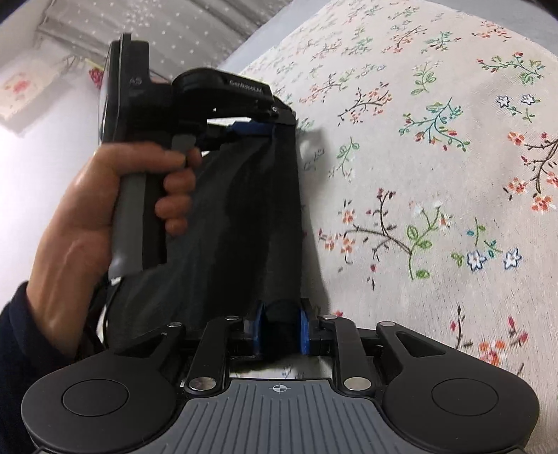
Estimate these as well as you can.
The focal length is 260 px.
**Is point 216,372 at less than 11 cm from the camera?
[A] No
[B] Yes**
B

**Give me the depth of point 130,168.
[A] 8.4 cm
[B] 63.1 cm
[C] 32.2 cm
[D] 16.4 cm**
D

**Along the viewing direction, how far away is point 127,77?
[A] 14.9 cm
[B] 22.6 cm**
A

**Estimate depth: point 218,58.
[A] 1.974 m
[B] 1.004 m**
A

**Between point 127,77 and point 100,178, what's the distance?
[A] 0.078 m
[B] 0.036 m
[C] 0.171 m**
A

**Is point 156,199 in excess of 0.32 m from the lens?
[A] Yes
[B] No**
B

